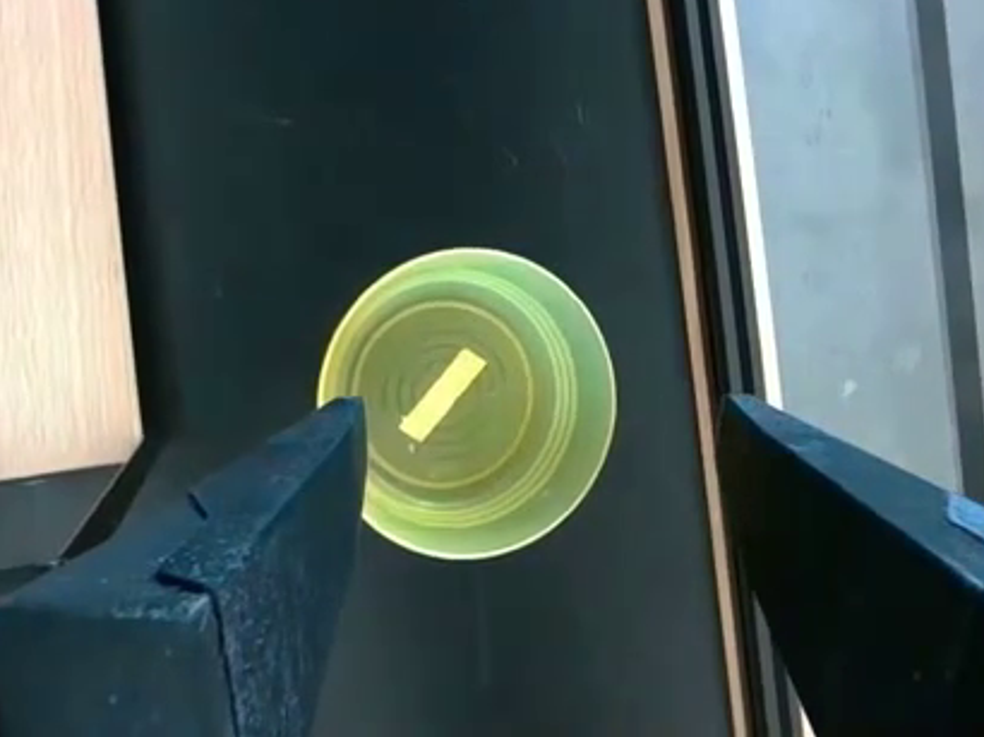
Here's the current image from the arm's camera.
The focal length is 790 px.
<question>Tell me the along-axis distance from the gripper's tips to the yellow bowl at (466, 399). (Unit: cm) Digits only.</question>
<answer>20.8</answer>
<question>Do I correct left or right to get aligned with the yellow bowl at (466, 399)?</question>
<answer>left</answer>
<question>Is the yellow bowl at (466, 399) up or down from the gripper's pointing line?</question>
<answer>down</answer>
